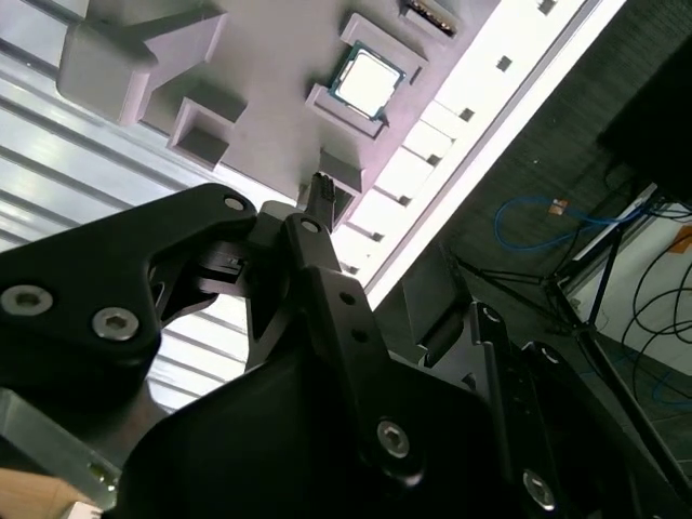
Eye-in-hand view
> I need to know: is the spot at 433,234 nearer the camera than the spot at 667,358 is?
yep
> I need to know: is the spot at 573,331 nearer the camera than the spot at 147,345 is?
nope
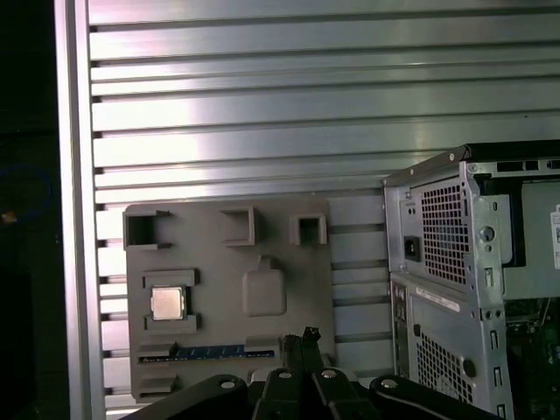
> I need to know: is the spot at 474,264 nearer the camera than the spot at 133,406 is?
yep
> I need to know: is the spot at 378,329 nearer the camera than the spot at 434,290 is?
nope
